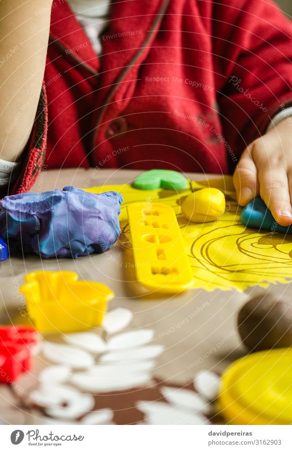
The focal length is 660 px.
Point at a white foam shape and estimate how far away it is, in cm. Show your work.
Pixel: (108, 383)
Edge pixels: (72, 382), (149, 379)
Size in the image = sqrt((149 - 72)^2 + (382 - 379)^2) = 77 px
Actual size ≈ 4.4 cm
Depth = focal length * actual size / size in the image = 660 * 4.4 / 77 = 37.7 cm
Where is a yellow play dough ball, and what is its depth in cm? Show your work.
Pixel: (204, 205)
Edge pixels: (181, 212), (224, 198)
Size in the image = sqrt((224 - 181)^2 + (212 - 198)^2) = 45 px
Actual size ≈ 3.5 cm
Depth = focal length * actual size / size in the image = 660 * 3.5 / 45 = 51.3 cm
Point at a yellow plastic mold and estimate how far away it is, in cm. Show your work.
Pixel: (64, 301)
Edge pixels: (20, 292), (105, 308)
Size in the image = sqrt((105 - 20)^2 + (308 - 292)^2) = 86 px
Actual size ≈ 5.3 cm
Depth = focal length * actual size / size in the image = 660 * 5.3 / 86 = 40.7 cm
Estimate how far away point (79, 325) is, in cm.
39.6
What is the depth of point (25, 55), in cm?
51.4
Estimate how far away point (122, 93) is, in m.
0.62
